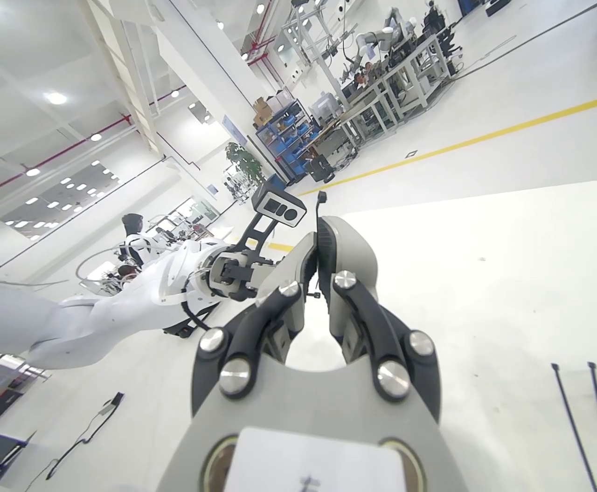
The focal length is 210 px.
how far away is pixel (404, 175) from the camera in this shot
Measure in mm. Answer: About 2219 mm.
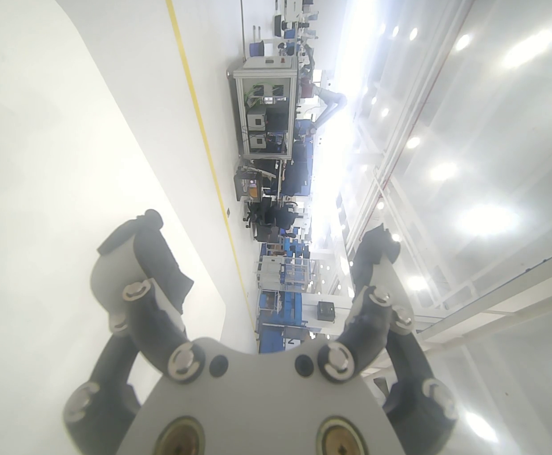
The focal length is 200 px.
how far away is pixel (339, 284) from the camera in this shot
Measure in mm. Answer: About 7203 mm.
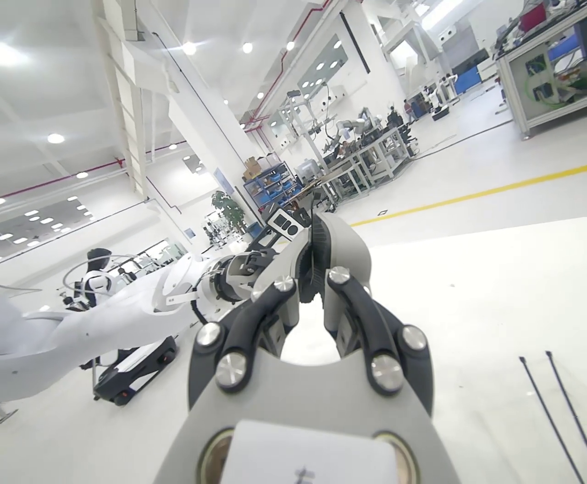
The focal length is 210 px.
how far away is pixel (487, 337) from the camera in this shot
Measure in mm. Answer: About 294 mm.
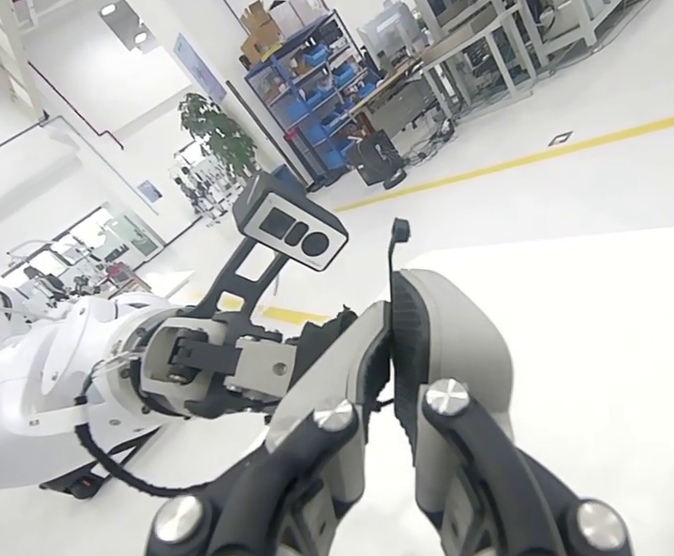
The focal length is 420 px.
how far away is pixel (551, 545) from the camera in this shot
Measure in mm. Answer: About 59 mm.
